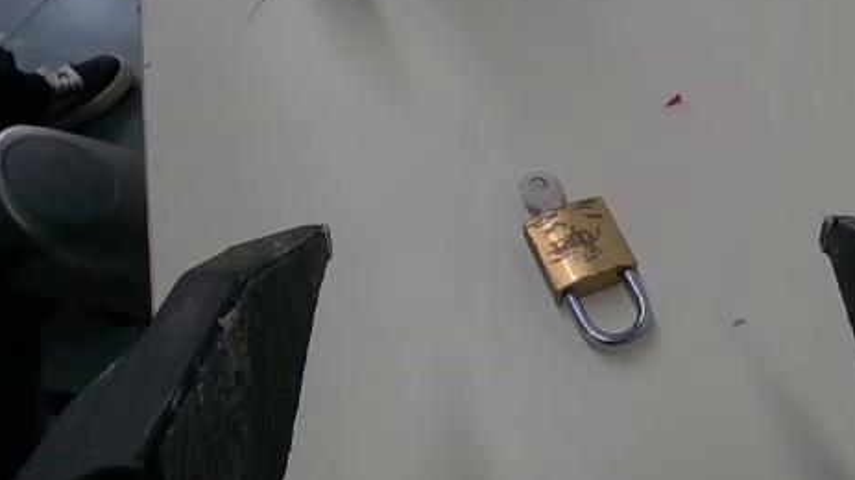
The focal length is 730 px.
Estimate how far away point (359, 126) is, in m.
0.24
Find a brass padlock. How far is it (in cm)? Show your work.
Pixel: (580, 252)
Edge pixels: (544, 276), (623, 236)
Size in the image = √((623 − 544)² + (276 − 236)²) = 89 px
Actual size ≈ 2.4 cm
Distance = focal length × actual size / size in the image = 730 × 2.4 / 89 = 19.7 cm
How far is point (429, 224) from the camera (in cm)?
21.3
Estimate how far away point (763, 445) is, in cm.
17.3
